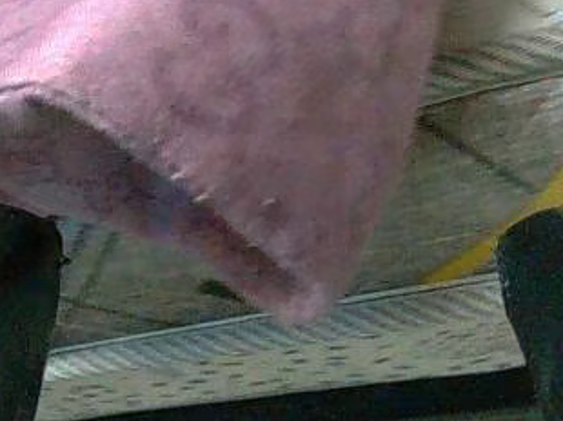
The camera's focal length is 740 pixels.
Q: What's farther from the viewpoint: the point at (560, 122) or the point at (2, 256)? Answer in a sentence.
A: From the camera's viewpoint, the farther of the point at (560, 122) and the point at (2, 256) is the point at (560, 122).
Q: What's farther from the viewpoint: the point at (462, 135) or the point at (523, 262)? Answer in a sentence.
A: From the camera's viewpoint, the farther of the point at (462, 135) and the point at (523, 262) is the point at (462, 135).
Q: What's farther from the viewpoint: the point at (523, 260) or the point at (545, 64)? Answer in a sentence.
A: From the camera's viewpoint, the farther of the point at (523, 260) and the point at (545, 64) is the point at (545, 64).
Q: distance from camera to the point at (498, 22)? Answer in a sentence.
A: The distance between the lens and the point at (498, 22) is 17.4 cm.
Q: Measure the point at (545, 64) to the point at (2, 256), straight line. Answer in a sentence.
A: A string stretched from the point at (545, 64) to the point at (2, 256) would measure 13.1 cm.
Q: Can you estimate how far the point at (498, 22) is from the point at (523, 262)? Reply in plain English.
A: Straight-line distance, the point at (523, 262) to the point at (498, 22): 9.2 cm.
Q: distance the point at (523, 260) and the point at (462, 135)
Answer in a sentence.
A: The 3D distance between the point at (523, 260) and the point at (462, 135) comes to 7.5 cm.
